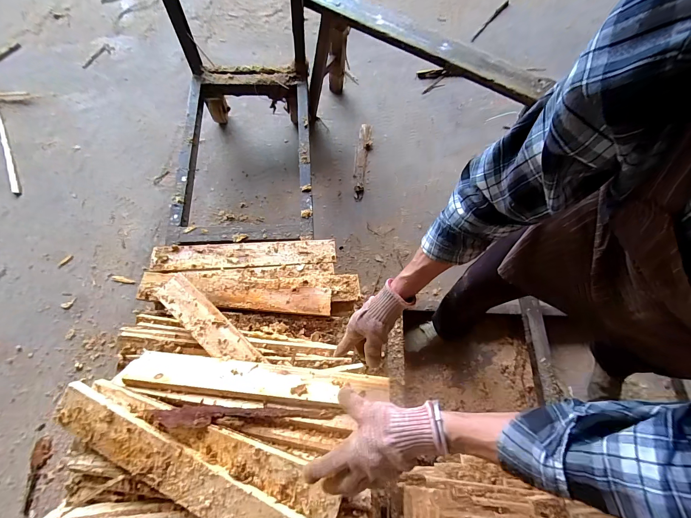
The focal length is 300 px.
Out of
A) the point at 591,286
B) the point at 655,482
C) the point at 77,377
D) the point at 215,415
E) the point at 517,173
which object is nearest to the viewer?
the point at 655,482

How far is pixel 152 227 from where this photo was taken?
3.649 feet

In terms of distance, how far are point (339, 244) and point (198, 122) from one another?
0.701m

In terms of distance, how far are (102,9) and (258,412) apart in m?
2.364

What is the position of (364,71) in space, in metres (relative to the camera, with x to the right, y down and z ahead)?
(0.101, -0.990, 1.594)

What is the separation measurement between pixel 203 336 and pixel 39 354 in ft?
2.327

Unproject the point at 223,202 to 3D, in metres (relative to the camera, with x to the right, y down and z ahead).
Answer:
(-0.483, -0.224, 1.190)

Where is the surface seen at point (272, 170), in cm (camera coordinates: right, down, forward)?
(-30.3, -37.1, 125.6)

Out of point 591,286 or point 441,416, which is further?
point 591,286

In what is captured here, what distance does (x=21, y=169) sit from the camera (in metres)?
1.194

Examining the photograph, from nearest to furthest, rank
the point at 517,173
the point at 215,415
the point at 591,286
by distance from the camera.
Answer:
the point at 517,173
the point at 591,286
the point at 215,415

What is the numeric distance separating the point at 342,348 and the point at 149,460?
36.6cm

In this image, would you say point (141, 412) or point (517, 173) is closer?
point (517, 173)

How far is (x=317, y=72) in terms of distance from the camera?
126.0 cm

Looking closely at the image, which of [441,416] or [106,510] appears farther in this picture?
[106,510]

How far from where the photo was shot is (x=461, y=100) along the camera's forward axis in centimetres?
150.1

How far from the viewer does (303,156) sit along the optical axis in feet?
3.451

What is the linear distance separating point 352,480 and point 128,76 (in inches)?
75.07

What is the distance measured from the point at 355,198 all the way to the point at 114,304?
92.6 centimetres

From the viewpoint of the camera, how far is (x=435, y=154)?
135.5 cm

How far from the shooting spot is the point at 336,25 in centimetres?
110.4

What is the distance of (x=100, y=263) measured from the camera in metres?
1.057

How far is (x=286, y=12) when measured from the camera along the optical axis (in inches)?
69.71
